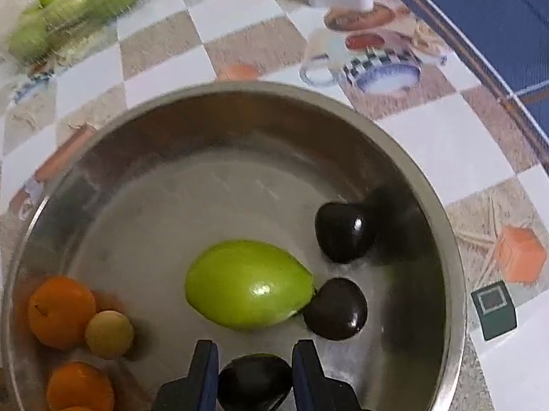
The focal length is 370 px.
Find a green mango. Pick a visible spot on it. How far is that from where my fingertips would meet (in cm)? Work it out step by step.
Where the fingertips would meet: pixel (253, 358), depth ≈ 12.9 cm
Green mango: pixel (244, 286), depth ≈ 14.8 cm
Ahead = object depth - fingertip depth = 14.8 - 12.9 = 1.9 cm
Right of the fingertips ≈ -0.4 cm
Down from the fingertips ≈ -2.4 cm
Total distance = sqrt(ahead^2 + right^2 + down^2) = sqrt(1.9^2 + (-0.4)^2 + (-2.4)^2) = 3.1 cm
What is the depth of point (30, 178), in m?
0.250
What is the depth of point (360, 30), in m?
0.214
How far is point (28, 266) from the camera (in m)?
0.193
